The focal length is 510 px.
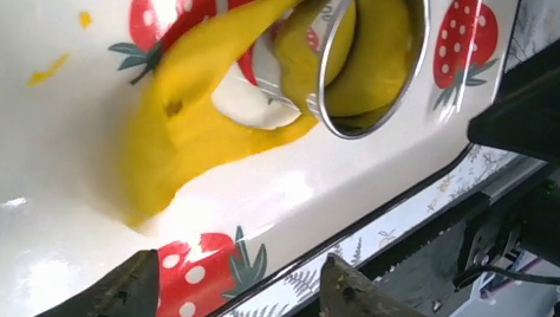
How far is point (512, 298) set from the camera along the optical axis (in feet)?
1.950

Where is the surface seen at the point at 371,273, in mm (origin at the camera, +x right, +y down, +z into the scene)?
(60, 77, 337)

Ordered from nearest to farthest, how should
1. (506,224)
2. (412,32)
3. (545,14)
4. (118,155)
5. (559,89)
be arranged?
1. (118,155)
2. (412,32)
3. (559,89)
4. (545,14)
5. (506,224)

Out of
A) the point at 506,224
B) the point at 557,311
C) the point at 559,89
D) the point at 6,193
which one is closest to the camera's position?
the point at 6,193

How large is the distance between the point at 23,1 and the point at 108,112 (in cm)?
4.1

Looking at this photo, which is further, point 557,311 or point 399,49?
point 557,311

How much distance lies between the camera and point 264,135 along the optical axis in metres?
0.209

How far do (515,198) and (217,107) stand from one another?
1.109 feet

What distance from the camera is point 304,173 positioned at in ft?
0.783

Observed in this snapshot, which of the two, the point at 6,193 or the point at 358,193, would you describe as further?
the point at 358,193

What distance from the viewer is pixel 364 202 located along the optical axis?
0.892 ft

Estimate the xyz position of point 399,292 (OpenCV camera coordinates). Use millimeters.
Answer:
(88, 99, 375)

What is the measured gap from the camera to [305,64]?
17.4 centimetres

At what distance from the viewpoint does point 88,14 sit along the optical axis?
14.3cm

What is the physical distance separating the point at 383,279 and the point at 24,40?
0.282 metres

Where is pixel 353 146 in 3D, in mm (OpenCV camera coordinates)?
(36, -6, 256)

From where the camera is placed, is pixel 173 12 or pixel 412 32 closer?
pixel 173 12

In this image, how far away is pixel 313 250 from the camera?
0.831 feet

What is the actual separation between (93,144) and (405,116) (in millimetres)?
175

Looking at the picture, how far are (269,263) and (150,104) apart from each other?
102 mm

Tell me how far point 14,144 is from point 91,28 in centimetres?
4.0

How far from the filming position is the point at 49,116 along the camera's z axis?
0.146m

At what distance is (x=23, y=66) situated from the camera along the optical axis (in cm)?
13.6
